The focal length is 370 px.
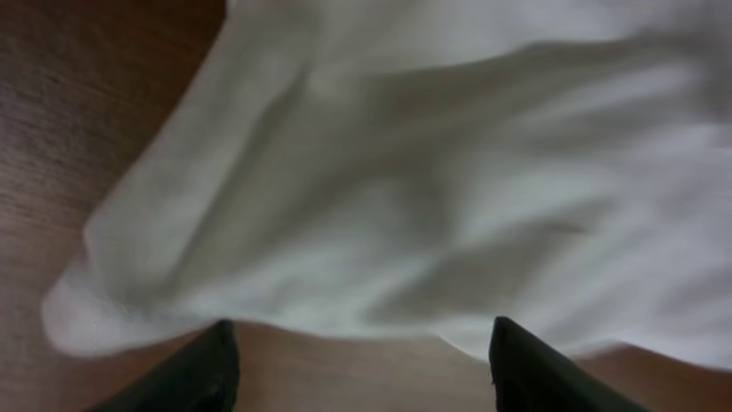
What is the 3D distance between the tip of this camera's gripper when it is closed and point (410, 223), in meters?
0.042

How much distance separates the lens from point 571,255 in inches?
5.56

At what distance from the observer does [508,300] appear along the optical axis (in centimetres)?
14.6

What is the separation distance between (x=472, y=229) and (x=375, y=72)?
6.2cm

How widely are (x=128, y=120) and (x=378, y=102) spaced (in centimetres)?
6.5

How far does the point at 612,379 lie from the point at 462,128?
0.162 meters

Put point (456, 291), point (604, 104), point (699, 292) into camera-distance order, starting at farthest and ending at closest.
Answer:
point (699, 292) > point (456, 291) > point (604, 104)

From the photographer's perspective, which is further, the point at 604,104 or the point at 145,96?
the point at 604,104

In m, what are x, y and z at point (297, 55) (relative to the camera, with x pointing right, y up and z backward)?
(-0.018, 0.039, -0.095)

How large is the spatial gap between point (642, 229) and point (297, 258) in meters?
0.130

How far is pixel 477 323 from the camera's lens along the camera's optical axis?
14.9cm

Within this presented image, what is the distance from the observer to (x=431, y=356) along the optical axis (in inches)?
6.07

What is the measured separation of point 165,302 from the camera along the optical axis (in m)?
0.120

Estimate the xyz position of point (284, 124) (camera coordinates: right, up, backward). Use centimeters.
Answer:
(-2.3, 2.3, -10.2)

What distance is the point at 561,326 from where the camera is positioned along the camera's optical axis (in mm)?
159

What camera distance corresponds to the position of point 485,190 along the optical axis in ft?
0.398

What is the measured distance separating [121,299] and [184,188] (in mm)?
45

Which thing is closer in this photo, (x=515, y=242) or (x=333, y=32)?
(x=333, y=32)

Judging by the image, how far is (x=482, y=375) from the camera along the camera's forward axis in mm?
166

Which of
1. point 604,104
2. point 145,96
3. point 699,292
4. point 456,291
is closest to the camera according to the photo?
point 145,96

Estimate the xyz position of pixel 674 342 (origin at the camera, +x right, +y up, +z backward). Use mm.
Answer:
(149, -66, -179)

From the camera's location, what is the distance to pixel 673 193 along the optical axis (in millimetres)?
136

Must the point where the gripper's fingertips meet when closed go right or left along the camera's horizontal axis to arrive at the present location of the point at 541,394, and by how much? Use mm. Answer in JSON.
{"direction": "right", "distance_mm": 34}

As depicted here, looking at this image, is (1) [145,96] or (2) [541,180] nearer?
(1) [145,96]

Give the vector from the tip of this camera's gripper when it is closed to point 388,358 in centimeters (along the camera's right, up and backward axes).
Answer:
(0.9, -2.8, -5.5)

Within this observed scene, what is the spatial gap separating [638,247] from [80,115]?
0.628 ft

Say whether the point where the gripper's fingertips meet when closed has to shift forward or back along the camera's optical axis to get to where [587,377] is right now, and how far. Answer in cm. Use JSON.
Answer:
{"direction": "back", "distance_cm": 3.1}
